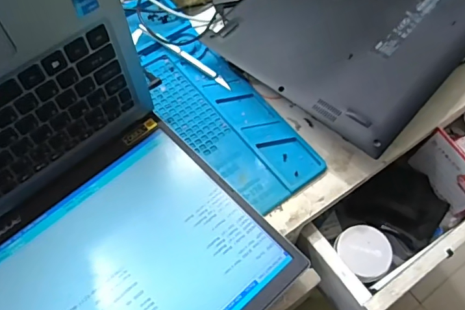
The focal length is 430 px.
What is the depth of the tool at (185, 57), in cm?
49.1
